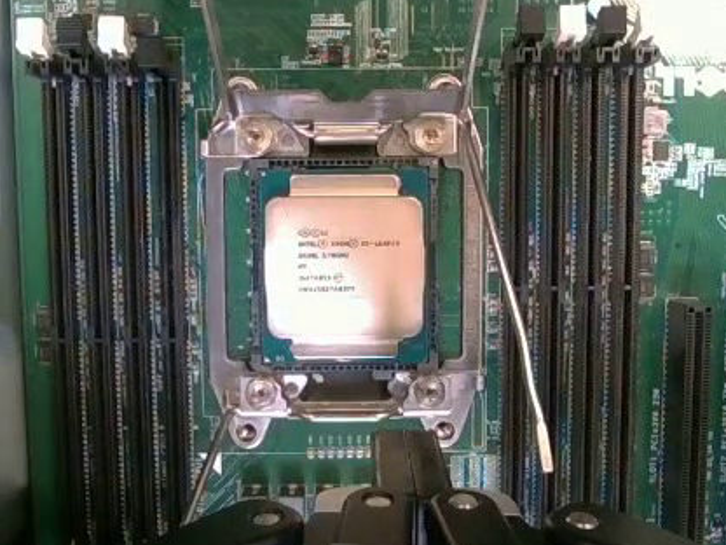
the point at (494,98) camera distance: 19 cm
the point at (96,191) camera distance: 18 cm
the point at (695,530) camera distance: 20 cm
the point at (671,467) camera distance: 20 cm
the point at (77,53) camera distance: 17 cm
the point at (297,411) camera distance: 19 cm
